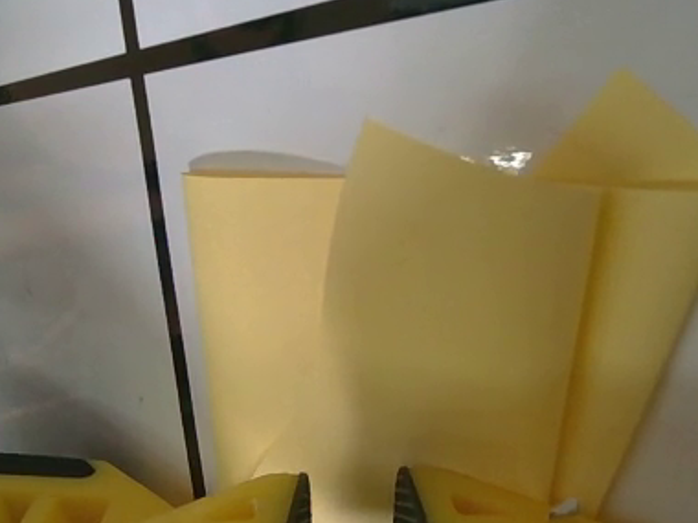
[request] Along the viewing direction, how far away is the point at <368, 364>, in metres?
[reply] It's about 0.092 m away.
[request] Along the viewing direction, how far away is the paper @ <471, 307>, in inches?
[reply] It's 3.2 in away.
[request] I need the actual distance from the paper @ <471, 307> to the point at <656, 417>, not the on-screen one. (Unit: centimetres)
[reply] They're about 2.2 cm apart.
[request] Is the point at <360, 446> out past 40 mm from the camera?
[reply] Yes.
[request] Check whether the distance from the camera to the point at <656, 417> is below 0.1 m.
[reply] Yes.
